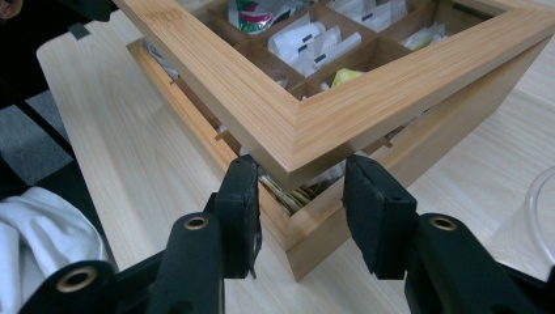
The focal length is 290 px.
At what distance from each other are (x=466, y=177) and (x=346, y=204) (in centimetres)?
17.2

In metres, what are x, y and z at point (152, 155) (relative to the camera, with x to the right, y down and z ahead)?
(-0.119, -0.002, 0.271)

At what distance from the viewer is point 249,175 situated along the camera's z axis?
8.5cm

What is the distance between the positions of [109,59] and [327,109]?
37.6 cm

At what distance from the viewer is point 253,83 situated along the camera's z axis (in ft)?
0.398

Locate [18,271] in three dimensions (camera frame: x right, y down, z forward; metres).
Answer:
(-0.198, 0.088, 0.218)

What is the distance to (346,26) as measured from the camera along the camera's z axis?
0.228 m

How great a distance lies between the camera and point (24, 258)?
0.750 ft

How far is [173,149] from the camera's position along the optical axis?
0.271 meters

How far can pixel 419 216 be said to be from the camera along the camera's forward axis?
70 millimetres

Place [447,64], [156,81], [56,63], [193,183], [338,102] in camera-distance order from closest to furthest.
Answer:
[338,102]
[447,64]
[156,81]
[193,183]
[56,63]

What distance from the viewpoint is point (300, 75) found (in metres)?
0.194

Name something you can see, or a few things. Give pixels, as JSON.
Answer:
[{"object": "clear round dish", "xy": [543, 211]}]

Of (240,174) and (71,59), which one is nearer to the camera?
(240,174)

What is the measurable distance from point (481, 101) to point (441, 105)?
45 mm

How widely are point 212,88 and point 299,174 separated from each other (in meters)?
0.058

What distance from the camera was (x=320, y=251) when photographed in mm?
172

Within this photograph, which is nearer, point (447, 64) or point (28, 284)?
point (447, 64)
